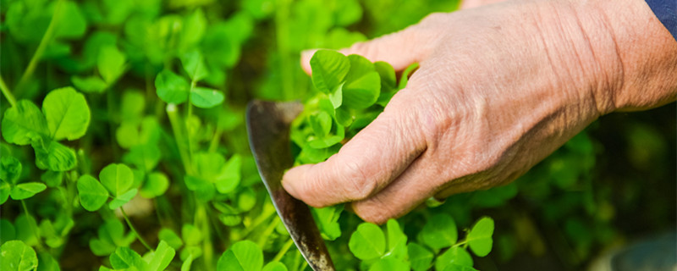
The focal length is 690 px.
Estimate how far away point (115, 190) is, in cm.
32.7
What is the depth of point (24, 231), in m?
0.335
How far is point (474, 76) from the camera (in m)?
0.308
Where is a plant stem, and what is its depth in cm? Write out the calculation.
Position in the image: (179, 136)
Endpoints: (169, 103), (189, 174)
Size in pixels = √((189 - 169)² + (174 - 103)²) = 74 px
Real size ≈ 3.8 cm
Depth = focal length · real size / size in pixels = 690 · 3.8 / 74 = 35.4 cm
